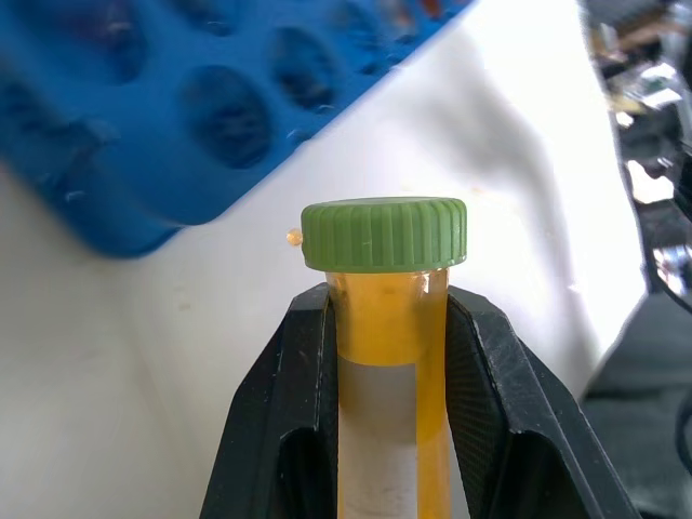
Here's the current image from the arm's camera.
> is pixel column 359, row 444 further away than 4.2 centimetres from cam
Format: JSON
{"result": true}
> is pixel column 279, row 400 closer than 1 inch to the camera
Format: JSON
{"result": false}
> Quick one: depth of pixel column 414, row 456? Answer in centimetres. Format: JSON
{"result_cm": 8.7}
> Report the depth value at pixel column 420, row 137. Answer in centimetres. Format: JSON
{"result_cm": 24.0}
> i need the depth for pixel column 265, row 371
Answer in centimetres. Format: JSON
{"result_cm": 6.9}
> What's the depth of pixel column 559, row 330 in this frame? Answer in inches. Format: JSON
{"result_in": 12.9}
